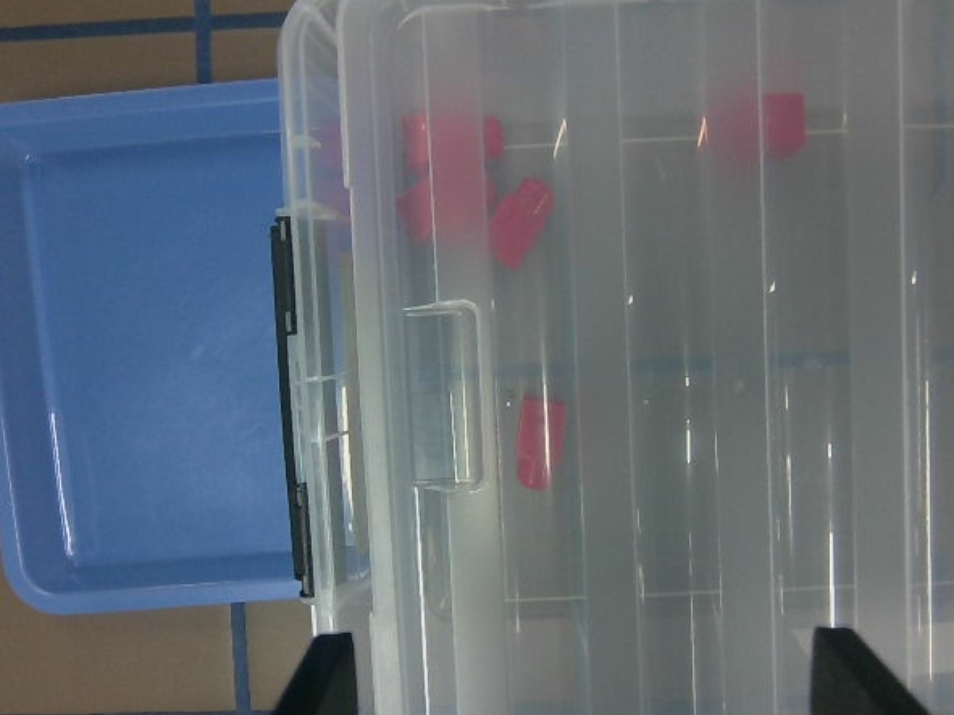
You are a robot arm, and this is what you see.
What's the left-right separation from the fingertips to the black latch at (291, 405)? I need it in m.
left by 0.113 m
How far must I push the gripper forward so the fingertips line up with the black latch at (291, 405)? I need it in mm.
approx. 167 mm
